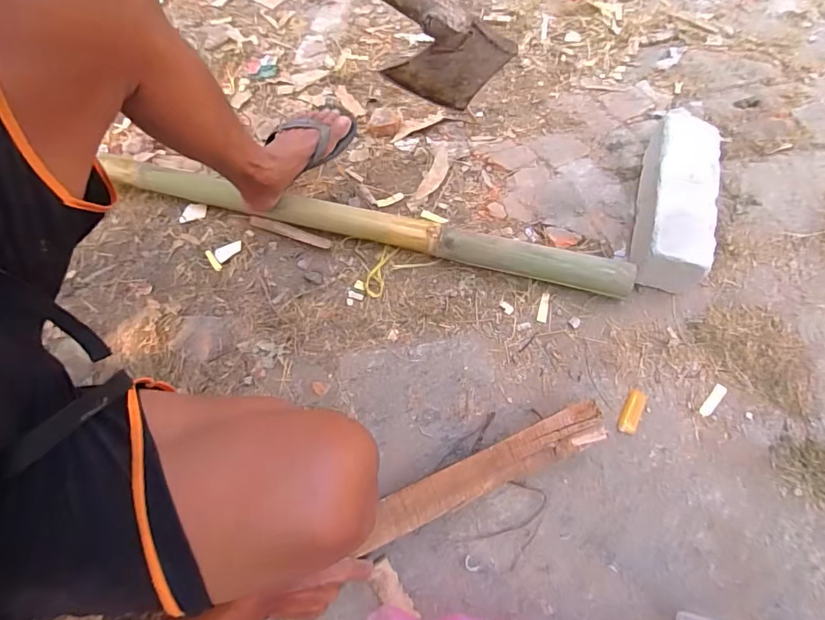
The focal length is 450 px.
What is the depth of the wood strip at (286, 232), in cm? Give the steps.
Edges: (249, 218), (332, 246)
Real span ≈ 17.4 cm
Apparent span = √((332 − 249)² + (246 − 218)²) = 88 px
Distance from the camera = focal length × real span ÷ apparent span = 450 × 17.4 ÷ 88 = 89.0 cm
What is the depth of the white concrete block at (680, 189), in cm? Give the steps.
Edges: (691, 114), (666, 292)
Real span ≈ 32.0 cm
Apparent span = √((691 − 666)² + (292 − 114)²) = 180 px
Distance from the camera = focal length × real span ÷ apparent span = 450 × 32.0 ÷ 180 = 80.0 cm
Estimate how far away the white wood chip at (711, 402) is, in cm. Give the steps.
Edges: (723, 385), (702, 416)
Real span ≈ 5.9 cm
Apparent span = √((723 − 702)² + (416 − 385)²) = 37 px
Distance from the camera = focal length × real span ÷ apparent span = 450 × 5.9 ÷ 37 = 71.8 cm
